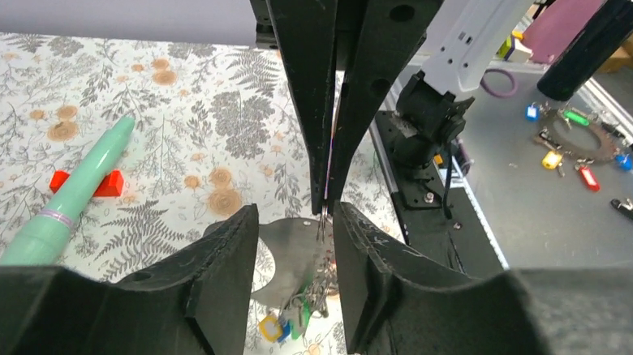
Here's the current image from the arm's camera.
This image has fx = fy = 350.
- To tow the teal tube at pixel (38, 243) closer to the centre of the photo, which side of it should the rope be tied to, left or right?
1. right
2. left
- 1
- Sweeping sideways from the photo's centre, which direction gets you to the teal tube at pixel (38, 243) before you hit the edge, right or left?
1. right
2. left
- 2
